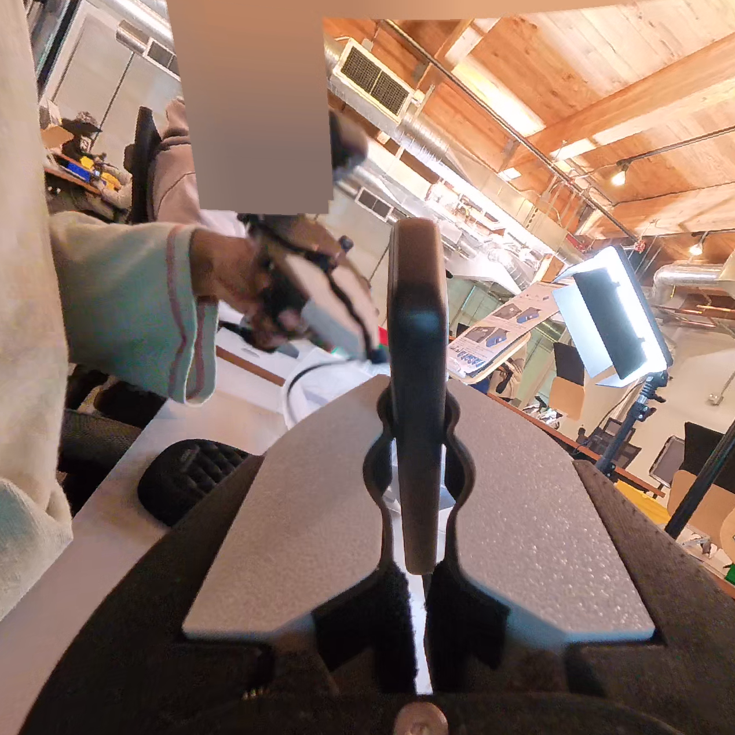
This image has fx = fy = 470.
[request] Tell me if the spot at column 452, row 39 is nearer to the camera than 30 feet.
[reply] Yes.
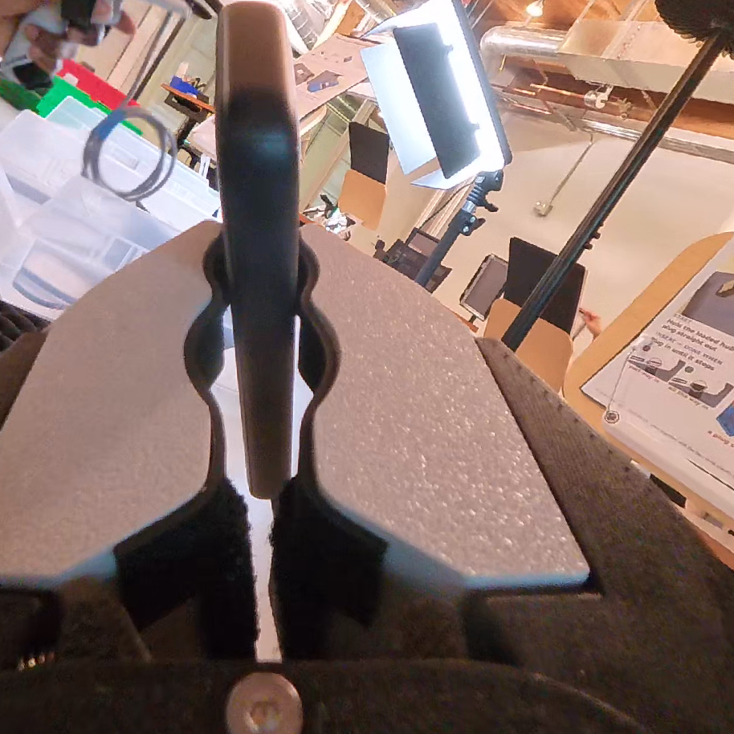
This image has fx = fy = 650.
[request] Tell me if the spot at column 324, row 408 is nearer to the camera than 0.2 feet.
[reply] No.
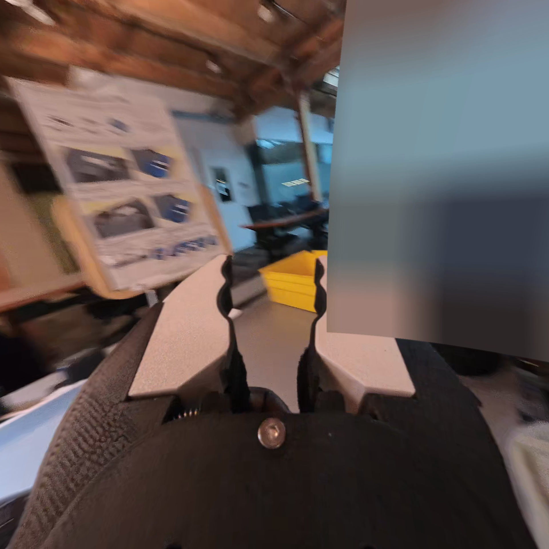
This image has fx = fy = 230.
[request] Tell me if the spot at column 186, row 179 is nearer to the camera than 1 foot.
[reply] No.
